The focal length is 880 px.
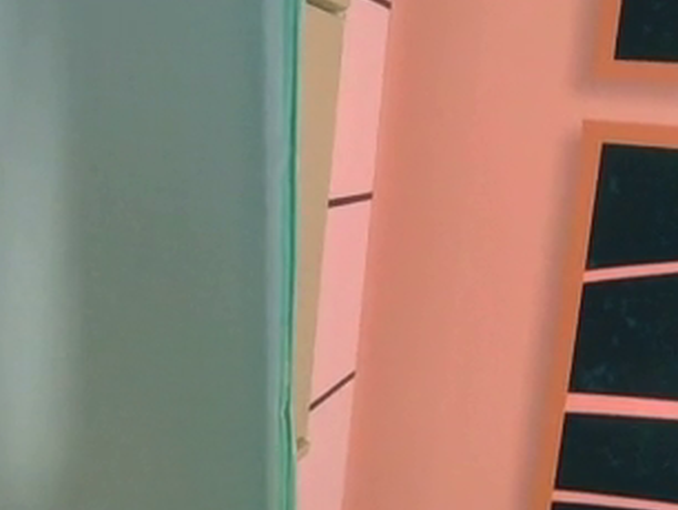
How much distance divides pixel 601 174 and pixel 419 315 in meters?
0.126

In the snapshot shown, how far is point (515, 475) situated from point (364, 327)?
120 millimetres

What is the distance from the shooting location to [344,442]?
488 mm

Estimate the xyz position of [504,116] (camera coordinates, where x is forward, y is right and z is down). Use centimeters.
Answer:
(48.9, 8.9, -7.6)

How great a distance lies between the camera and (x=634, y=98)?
0.470 metres

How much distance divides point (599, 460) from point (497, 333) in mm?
88

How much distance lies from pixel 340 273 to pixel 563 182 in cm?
13.7

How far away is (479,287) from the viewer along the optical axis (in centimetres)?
50.4

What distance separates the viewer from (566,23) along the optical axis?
475 millimetres

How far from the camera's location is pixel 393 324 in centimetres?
51.9

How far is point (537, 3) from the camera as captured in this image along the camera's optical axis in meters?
0.477

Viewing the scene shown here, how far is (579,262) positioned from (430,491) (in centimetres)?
16.0

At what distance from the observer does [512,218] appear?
0.494 m

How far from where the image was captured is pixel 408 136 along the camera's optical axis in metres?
0.504

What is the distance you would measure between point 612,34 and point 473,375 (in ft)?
0.656

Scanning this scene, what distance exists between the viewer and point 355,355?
486mm

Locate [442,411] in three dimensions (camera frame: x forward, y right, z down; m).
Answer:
(0.519, 0.059, 0.091)

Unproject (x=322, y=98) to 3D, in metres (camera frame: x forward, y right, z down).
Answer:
(0.370, -0.008, -0.066)
